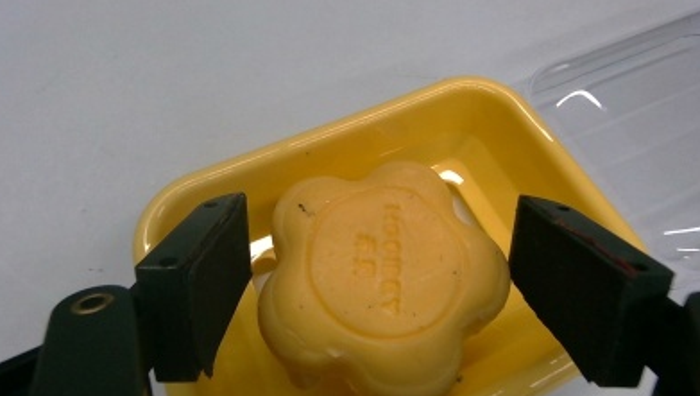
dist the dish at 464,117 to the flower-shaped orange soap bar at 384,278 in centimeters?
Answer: 7.4 cm
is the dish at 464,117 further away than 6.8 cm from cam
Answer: yes
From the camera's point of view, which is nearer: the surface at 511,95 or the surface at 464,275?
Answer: the surface at 464,275
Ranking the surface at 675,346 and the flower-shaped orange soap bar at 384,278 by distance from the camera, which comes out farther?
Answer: the flower-shaped orange soap bar at 384,278
